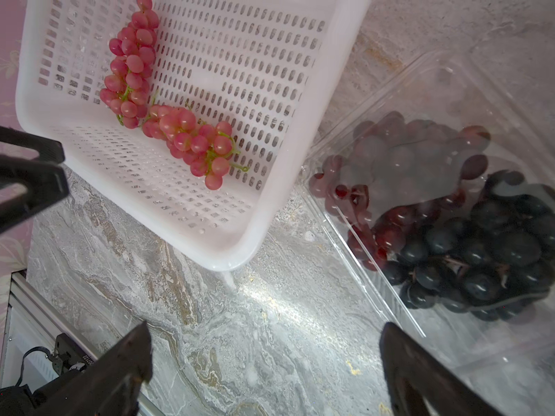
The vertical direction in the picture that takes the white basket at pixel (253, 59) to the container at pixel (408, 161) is down.
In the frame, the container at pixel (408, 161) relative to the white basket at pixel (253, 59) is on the right.
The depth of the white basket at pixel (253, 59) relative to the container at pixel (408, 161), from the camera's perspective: farther.
